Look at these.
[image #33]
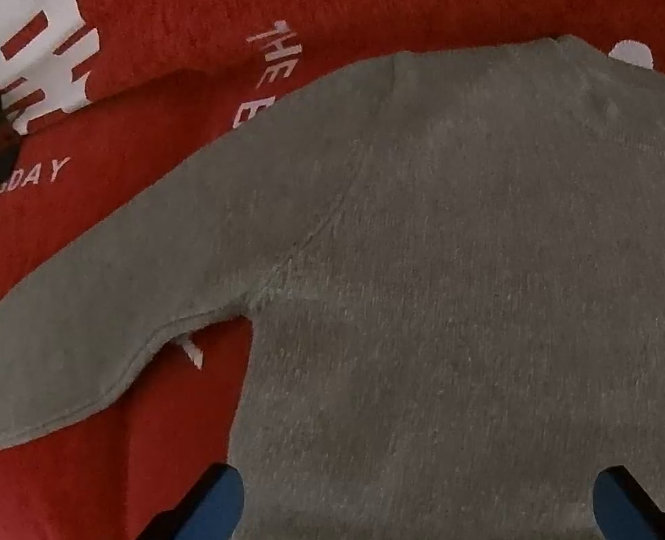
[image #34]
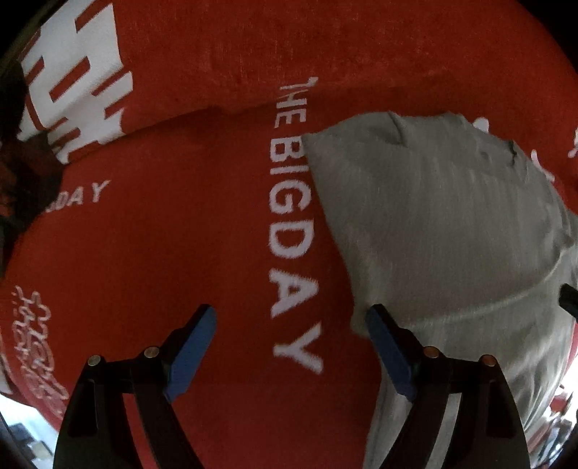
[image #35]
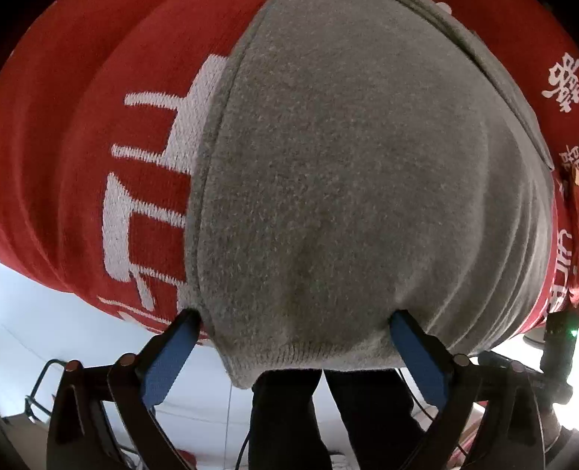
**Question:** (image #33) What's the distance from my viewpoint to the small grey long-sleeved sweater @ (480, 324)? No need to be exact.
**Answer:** 182 mm

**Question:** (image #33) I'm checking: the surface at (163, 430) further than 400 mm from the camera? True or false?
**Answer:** False

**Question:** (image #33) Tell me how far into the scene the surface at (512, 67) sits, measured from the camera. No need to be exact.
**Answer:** 231 mm

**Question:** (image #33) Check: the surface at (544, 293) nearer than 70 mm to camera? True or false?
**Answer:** False

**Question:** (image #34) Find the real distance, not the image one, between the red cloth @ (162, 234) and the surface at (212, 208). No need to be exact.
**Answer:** 48 mm

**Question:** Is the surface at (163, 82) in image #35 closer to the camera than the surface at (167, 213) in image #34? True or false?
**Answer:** True

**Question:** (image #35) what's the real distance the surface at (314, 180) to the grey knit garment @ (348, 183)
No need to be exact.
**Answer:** 13 mm

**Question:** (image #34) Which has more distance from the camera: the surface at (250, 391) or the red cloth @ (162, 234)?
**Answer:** The red cloth @ (162, 234)

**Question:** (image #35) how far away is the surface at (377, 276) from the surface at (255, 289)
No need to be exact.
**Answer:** 54 mm

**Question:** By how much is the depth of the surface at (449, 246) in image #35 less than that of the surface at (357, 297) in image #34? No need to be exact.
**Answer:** 38 mm

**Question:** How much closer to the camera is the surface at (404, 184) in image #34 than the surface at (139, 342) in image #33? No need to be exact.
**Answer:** 81 mm

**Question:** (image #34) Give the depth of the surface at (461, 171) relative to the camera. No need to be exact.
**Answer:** 159 mm

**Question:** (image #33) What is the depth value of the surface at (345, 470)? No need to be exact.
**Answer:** 172 mm

